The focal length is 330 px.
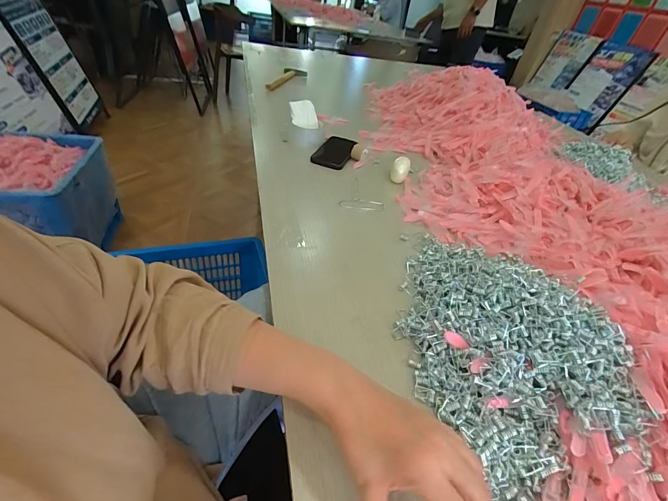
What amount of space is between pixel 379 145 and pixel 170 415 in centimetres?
70.7

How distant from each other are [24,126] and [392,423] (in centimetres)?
181.0

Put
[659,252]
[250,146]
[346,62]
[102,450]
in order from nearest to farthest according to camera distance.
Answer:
1. [102,450]
2. [659,252]
3. [346,62]
4. [250,146]

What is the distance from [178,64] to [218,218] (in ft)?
4.066

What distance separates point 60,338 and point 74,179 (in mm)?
1109

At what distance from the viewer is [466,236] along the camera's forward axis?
0.587 meters

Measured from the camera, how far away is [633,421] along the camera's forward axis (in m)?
0.315

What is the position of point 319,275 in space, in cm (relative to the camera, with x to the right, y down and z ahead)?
(-2.0, 3.6, 47.2)

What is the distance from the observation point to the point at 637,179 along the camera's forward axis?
0.894 meters

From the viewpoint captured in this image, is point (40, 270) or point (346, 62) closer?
point (40, 270)

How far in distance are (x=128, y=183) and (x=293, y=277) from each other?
4.944ft

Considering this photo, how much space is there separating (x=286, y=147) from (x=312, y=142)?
0.196 ft

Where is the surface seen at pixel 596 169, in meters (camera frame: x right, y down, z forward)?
(0.660, -0.203, 0.840)

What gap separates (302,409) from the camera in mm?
313

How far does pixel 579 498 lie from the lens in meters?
0.277

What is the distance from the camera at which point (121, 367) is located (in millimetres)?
282

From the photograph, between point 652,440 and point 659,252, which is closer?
point 652,440

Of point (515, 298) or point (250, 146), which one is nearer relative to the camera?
point (515, 298)

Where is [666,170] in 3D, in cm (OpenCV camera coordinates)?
(113.0, -27.4, 113.6)

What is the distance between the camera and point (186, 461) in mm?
349

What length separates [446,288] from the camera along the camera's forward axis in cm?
44.6

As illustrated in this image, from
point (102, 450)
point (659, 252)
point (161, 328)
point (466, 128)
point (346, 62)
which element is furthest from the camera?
point (346, 62)

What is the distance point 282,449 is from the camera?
71.5 centimetres
